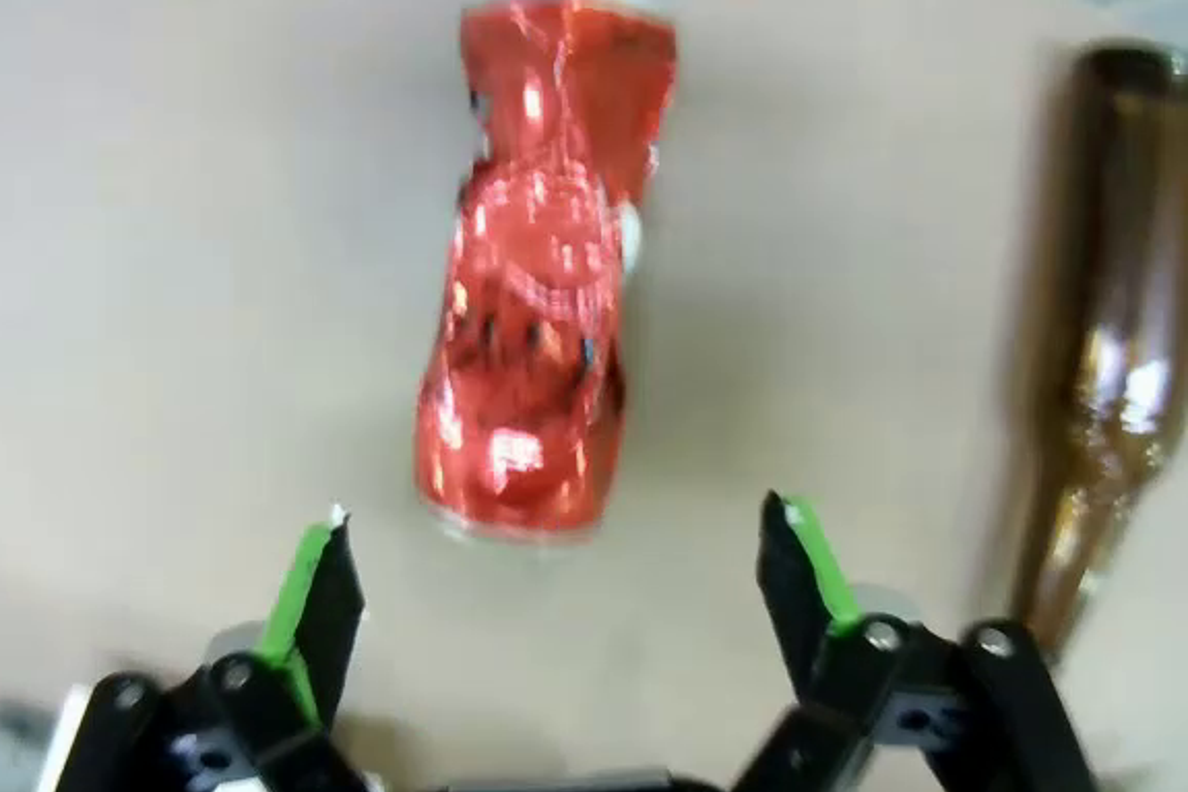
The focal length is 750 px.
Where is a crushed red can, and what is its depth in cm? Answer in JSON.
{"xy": [571, 65], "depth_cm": 15.3}
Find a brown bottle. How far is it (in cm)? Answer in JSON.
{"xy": [1116, 422], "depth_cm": 16.0}
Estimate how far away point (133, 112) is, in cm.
21.2
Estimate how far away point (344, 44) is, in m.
0.202
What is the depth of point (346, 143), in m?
0.208
